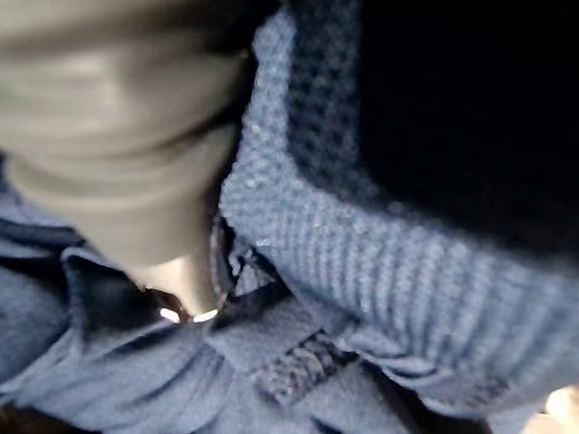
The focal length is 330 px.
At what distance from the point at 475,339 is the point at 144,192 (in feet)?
0.27

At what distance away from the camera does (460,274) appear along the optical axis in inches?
2.73

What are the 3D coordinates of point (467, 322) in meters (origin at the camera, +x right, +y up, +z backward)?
(0.039, -0.023, -0.072)

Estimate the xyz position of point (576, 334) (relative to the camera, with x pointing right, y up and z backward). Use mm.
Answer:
(55, -23, -64)

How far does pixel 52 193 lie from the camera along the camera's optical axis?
0.250ft

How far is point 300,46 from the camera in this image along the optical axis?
0.205 ft

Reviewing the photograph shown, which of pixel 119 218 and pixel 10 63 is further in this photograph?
pixel 119 218

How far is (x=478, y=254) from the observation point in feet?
0.22

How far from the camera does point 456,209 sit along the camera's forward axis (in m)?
0.07

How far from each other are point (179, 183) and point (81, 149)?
19mm

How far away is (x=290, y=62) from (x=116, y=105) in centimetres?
3.2

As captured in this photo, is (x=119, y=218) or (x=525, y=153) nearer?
(x=525, y=153)

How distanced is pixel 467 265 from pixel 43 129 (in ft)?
0.28

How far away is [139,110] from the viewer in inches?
2.41

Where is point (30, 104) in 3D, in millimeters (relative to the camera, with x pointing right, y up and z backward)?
(-47, 20, -62)

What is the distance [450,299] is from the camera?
0.07 meters

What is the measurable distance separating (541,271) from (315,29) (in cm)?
6.0

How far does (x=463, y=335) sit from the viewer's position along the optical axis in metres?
0.07

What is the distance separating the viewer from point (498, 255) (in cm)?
6.5

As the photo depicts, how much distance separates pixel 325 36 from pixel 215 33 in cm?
2.0
